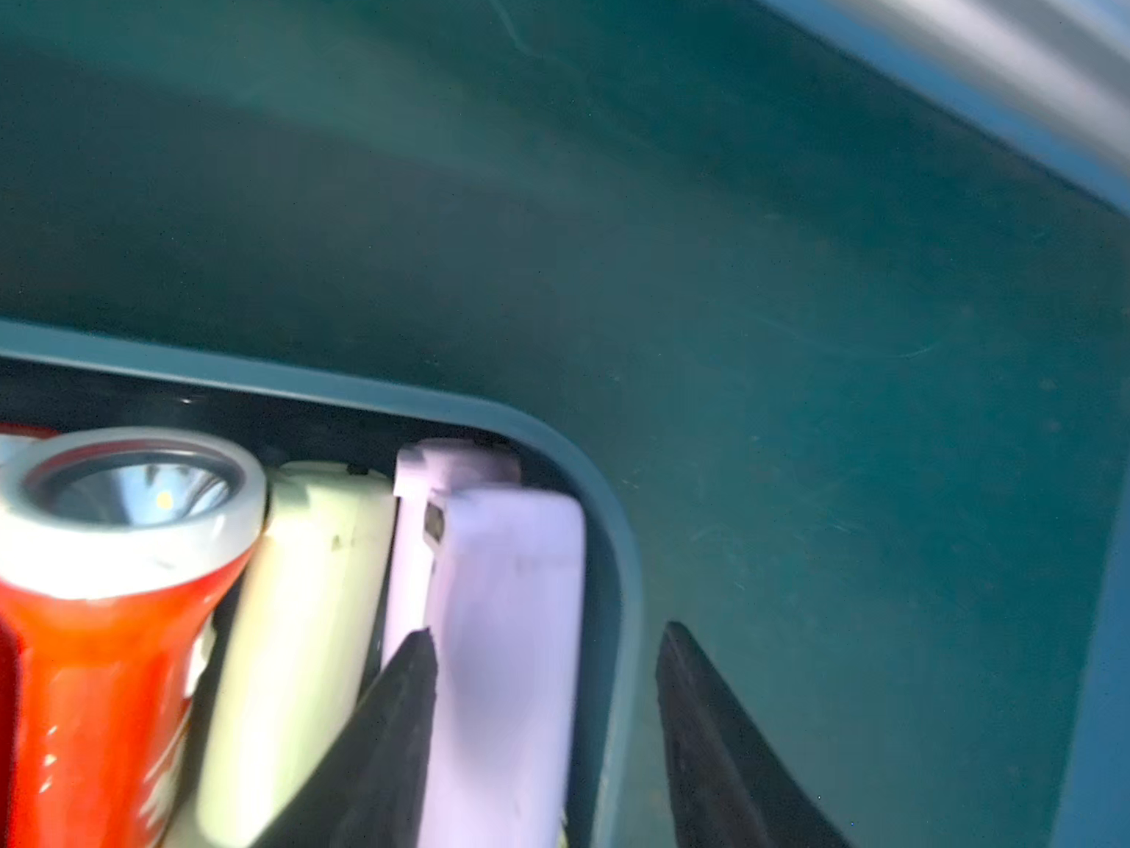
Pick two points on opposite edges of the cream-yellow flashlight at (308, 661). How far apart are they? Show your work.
Actual span ≈ 3.8 cm
Opposite edges: (228, 642), (363, 675)
Span in pixels = sqrt((363 - 228)^2 + (675 - 642)^2) = 139 px
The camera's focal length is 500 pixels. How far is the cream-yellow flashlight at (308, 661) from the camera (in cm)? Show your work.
Distance from the camera = focal length * actual span / span in pixels = 500 * 3.8 / 139 = 13.7 cm
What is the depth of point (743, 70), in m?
0.199
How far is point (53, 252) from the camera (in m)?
0.140
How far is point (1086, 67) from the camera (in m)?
0.199
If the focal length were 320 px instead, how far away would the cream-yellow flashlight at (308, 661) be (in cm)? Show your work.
Distance from the camera = focal length * actual span / span in pixels = 320 * 3.8 / 139 = 8.7 cm
